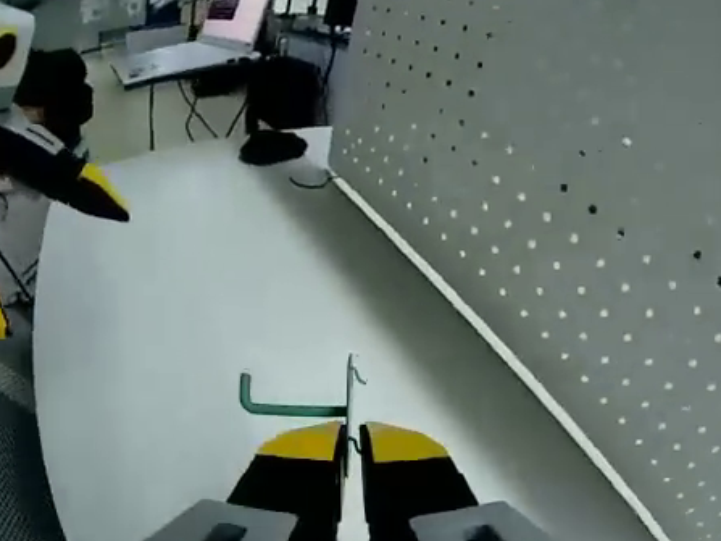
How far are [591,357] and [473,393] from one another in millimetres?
99

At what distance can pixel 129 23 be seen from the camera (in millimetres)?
3041

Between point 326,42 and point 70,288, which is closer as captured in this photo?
point 70,288

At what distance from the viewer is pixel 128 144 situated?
1881 millimetres

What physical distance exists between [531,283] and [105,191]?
0.313 meters

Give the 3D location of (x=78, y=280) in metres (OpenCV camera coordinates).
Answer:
(-0.267, 0.011, 0.242)

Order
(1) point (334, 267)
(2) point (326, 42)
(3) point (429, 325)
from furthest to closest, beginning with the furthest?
(2) point (326, 42) → (1) point (334, 267) → (3) point (429, 325)

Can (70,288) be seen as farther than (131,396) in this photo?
Yes

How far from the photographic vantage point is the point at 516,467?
20.7 cm

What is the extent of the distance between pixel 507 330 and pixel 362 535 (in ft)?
0.657

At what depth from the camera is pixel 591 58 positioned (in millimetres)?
149

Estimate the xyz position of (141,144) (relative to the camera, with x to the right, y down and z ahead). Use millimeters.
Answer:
(-1534, -881, 1919)

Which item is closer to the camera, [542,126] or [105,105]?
[542,126]

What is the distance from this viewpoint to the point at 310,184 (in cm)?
42.5

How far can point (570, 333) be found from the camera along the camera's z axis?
0.223 meters

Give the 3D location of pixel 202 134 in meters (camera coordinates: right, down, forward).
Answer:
(-1.154, -0.994, 2.172)

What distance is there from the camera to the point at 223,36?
57.7 cm

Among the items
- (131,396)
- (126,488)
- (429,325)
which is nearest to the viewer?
(126,488)

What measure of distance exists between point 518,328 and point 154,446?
0.289m

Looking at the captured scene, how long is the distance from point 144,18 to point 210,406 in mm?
5463

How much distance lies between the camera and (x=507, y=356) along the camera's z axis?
0.924 feet

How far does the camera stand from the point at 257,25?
1.611 feet

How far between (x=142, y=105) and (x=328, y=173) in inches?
116.44
